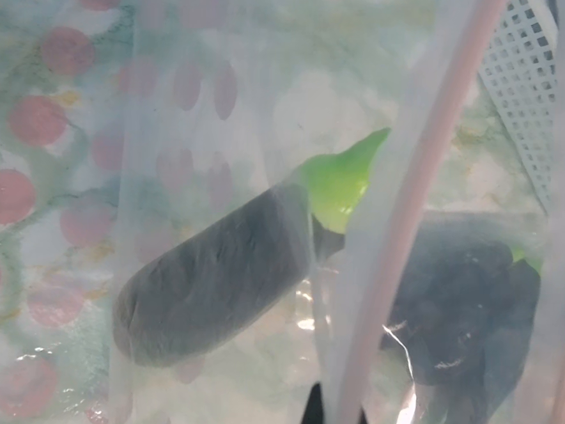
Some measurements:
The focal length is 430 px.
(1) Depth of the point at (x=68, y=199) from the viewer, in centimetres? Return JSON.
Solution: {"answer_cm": 25.7}
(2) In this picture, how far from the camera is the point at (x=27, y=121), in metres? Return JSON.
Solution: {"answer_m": 0.249}
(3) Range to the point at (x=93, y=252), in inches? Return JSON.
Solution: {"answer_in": 10.3}
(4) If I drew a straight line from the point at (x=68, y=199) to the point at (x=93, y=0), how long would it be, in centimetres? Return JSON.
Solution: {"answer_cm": 11.2}
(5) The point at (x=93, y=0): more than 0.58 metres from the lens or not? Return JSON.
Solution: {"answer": false}
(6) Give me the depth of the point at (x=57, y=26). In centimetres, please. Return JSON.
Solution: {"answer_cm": 25.3}
